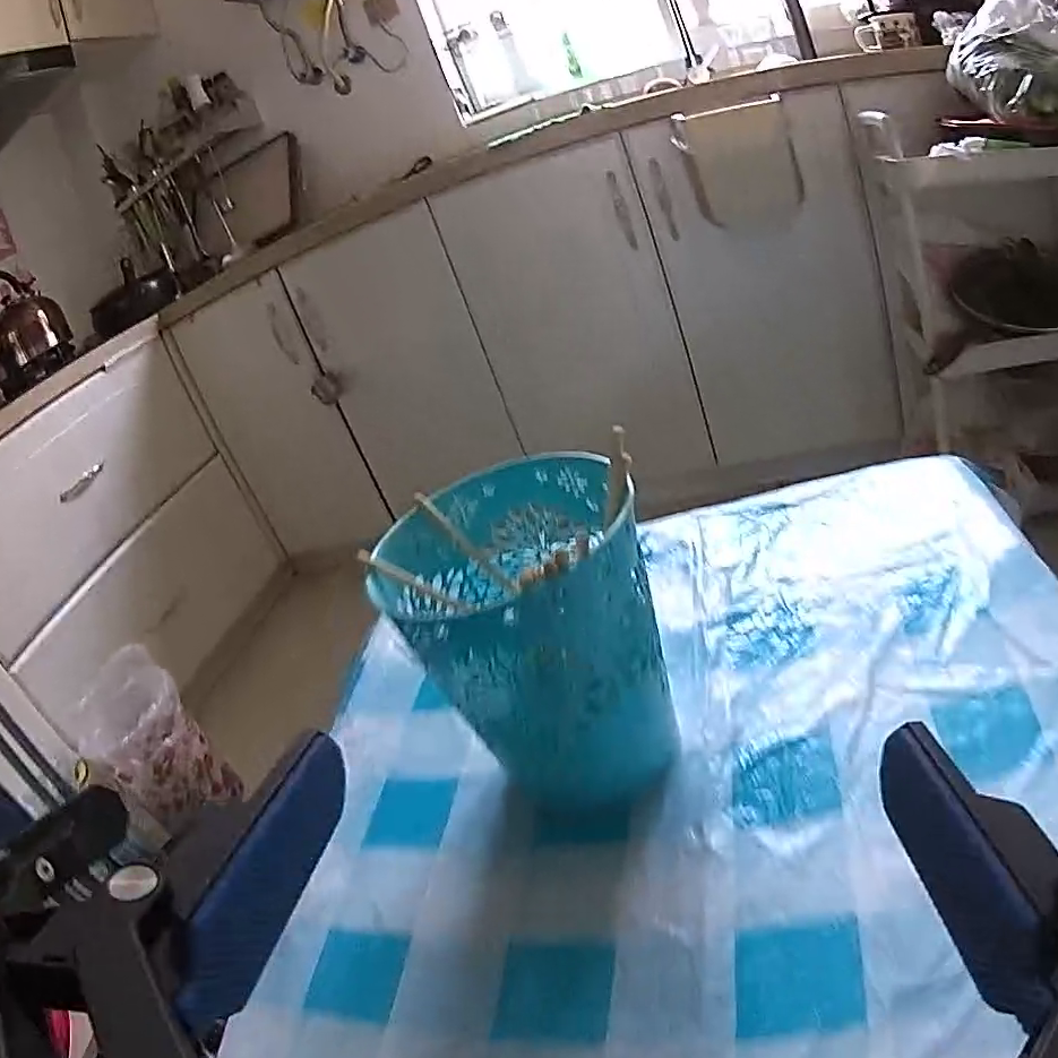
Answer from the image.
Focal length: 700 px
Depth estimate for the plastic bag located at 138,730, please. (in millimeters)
Close to 889 mm.
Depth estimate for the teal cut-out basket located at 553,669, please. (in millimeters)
Close to 306 mm.
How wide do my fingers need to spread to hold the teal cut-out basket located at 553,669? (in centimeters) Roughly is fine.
Best guess: 11 cm.
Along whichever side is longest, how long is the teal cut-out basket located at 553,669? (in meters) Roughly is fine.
around 0.19 m
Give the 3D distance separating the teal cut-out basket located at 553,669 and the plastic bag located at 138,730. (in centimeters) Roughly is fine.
Best guess: 96 cm.
